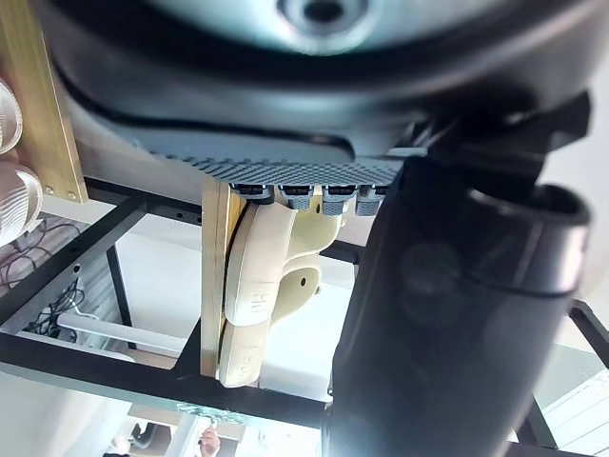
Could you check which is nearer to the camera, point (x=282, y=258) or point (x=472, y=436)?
point (x=472, y=436)
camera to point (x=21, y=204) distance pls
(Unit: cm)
33.5 cm
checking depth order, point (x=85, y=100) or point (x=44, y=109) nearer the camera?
point (x=85, y=100)
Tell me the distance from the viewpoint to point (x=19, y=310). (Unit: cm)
26.1 cm
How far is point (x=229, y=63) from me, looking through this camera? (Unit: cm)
4.3 cm
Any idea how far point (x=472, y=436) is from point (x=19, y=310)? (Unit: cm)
37.6 cm
